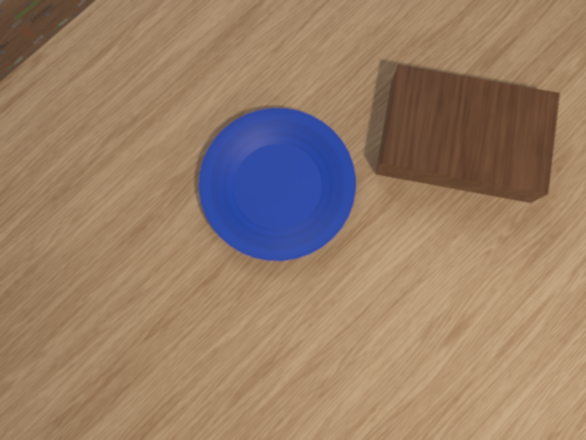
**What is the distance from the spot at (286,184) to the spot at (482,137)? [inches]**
9

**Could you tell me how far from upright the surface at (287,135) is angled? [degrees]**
67

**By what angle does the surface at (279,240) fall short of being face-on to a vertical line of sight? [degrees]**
22

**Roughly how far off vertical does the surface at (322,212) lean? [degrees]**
67

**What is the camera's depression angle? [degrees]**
80

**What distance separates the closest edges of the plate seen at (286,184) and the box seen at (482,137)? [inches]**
1

